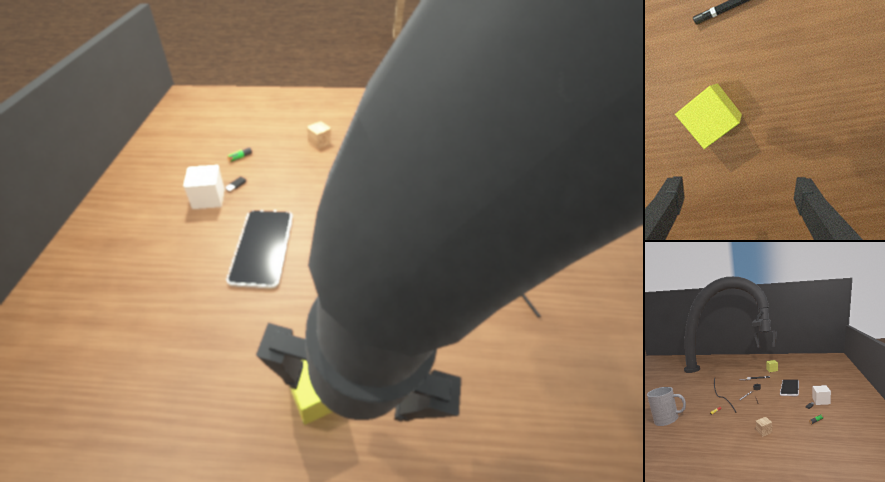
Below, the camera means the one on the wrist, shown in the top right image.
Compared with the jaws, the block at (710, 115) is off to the left.
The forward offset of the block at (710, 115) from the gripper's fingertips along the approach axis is 8.1 cm.
